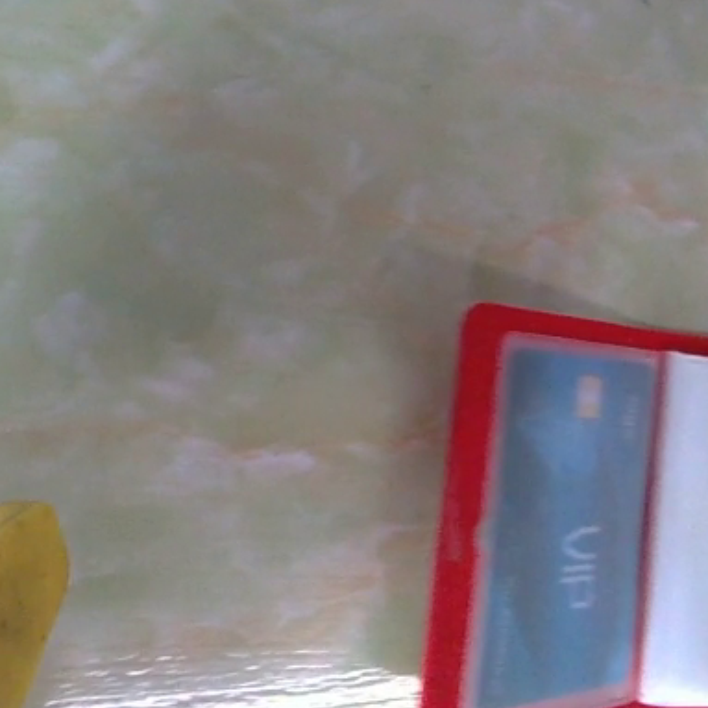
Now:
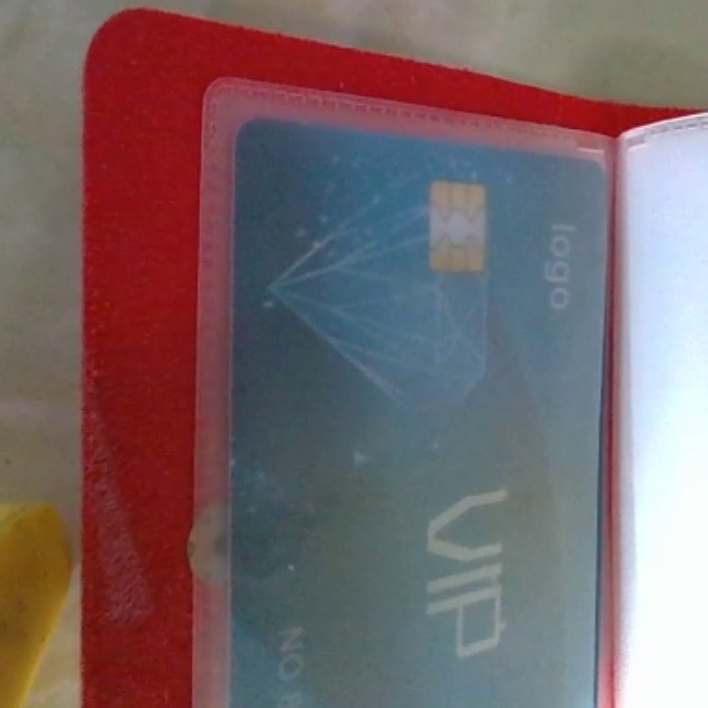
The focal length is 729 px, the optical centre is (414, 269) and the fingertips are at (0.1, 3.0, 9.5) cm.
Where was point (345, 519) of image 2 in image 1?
[534, 529]
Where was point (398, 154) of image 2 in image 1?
[569, 362]
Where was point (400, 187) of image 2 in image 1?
[569, 378]
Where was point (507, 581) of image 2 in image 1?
[596, 573]
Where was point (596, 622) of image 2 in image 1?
[633, 604]
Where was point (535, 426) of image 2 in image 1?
[610, 493]
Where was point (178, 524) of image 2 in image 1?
[474, 521]
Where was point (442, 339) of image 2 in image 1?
[579, 449]
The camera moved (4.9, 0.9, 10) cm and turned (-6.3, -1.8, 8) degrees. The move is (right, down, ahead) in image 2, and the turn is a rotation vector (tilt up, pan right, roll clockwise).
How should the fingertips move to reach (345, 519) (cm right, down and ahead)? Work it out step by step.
Same point in image 1: (534, 529)
Lens distortion: small
Corrected for the turn = (534, 529) rotated by (6.3, 1.8, -8) degrees = (582, 423)
Shift in x = 582 - 345 = 237 px
Pixels from centre = 582 - 414 = 168 px
Depth = (focal length × move right - pixels from centre × move ahead) / shift = (729 × 4.9 - 168 × 10) / 237 = (3572.1 - 1680) / 237 = 1892.1 / 237 = 8.0 cm
Right of the camera = (x - centre x) × depth / focal length = (345 - 414) × 8.0 / 729 = -0.8 cm
Down from the camera = (y - centre y) × depth / focal length = (519 - 269) × 8.0 / 729 = 2.7 cm
Offset = (right, down, depth) - fingertips = (-0.8, 2.7, 8.0) - (0.1, 3.0, 9.5) = (-0.9, -0.3, -1.5) cm
Would closing now pinch that exact spot? yes
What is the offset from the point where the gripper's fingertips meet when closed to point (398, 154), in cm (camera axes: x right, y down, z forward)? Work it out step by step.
Same point in image 1: (569, 362)
Lens distortion: small
Corrected for the turn = (569, 362) rotated by (6.3, 1.8, -8) degrees = (598, 258)
Shift in x = 598 - 398 = 200 px
Pixels from centre = 598 - 414 = 184 px
Depth = (focal length × move right - pixels from centre × move ahead) / shift = (729 × 4.9 - 184 × 10) / 200 = (3572.1 - 1840) / 200 = 1732.1 / 200 = 8.7 cm
Right of the camera = (x - centre x) × depth / focal length = (398 - 414) × 8.7 / 729 = -0.2 cm
Down from the camera = (y - centre y) × depth / focal length = (154 - 269) × 8.7 / 729 = -1.4 cm
Offset = (right, down, depth) - fingertips = (-0.2, -1.4, 8.7) - (0.1, 3.0, 9.5) = (-0.3, -4.4, -0.8) cm
Would closing now pinch that exact spot? no
